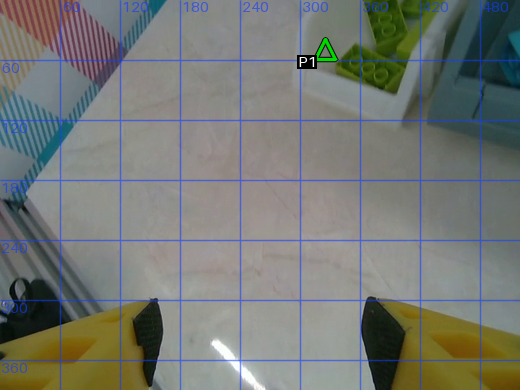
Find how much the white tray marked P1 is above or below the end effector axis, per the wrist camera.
up 6.4 centimeters
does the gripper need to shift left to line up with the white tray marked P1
no
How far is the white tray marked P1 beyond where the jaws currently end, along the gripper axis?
around 29.6 centimeters
